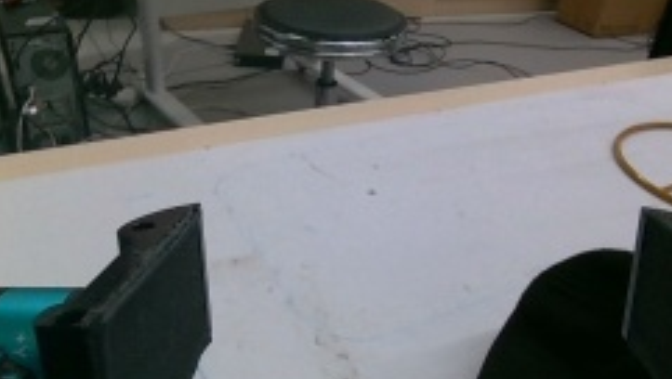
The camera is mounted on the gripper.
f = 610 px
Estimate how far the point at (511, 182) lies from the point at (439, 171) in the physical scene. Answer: ~51 millimetres
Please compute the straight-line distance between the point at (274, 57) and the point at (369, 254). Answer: ~2020 millimetres
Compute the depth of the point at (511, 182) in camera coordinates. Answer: ~421 millimetres
